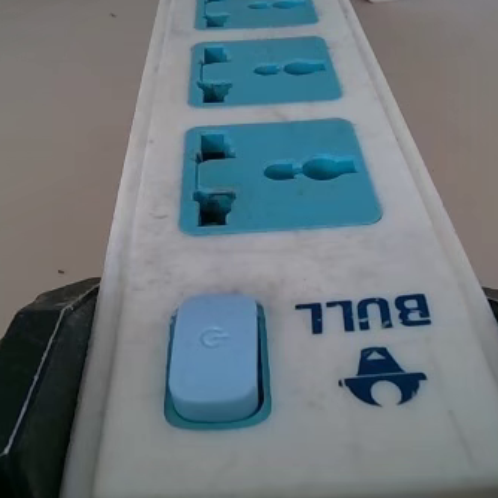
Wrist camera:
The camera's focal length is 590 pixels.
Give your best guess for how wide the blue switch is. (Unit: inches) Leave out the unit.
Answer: 0.4
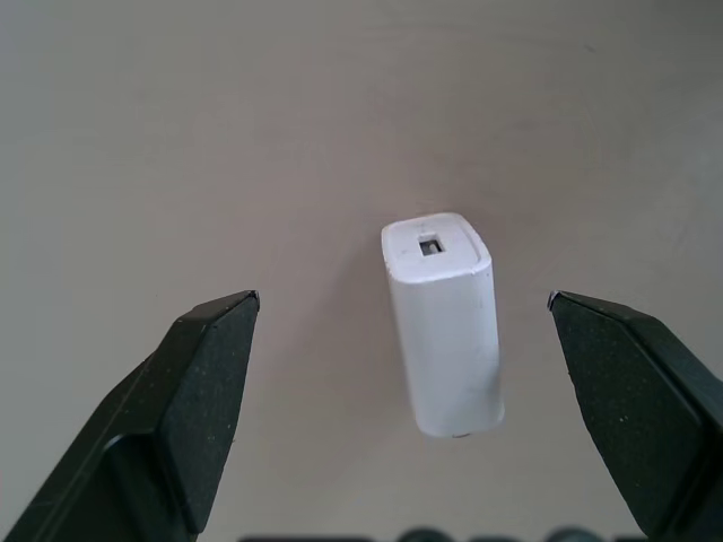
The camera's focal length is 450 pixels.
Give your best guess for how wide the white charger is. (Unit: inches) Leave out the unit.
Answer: 0.9
